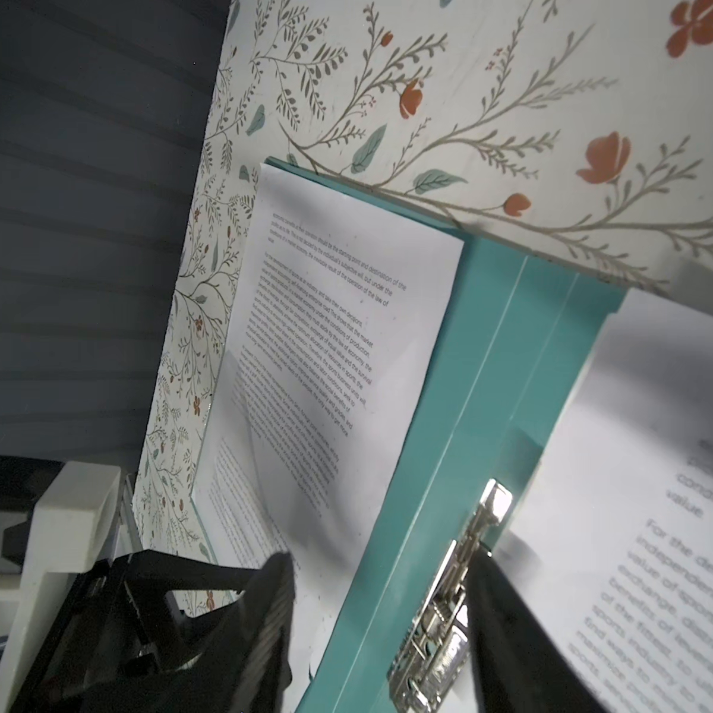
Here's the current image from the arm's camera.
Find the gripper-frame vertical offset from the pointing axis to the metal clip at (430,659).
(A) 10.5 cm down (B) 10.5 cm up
(A) 10.5 cm down

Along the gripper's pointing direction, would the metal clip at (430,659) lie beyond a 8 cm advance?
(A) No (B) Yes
(A) No

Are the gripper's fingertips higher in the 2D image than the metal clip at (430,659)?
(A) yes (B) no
(A) yes

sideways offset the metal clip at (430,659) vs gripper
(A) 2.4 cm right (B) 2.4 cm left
(A) 2.4 cm right

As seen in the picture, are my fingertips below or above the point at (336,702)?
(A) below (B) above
(B) above

